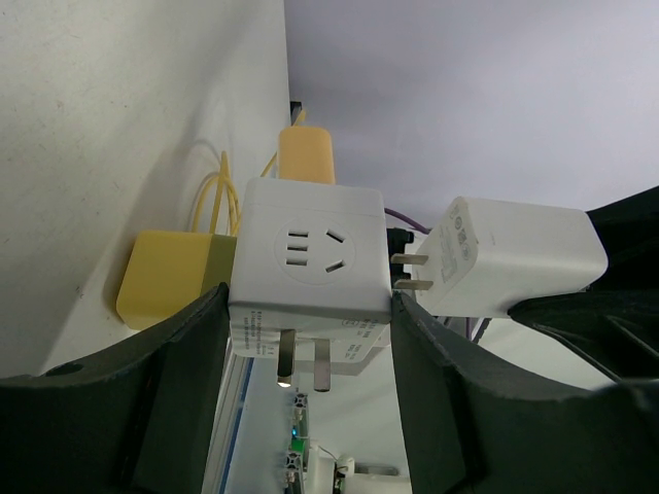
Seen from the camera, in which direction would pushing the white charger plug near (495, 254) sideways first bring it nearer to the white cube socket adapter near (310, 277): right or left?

left

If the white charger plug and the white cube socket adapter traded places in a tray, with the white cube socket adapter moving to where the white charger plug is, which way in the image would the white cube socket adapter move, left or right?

right

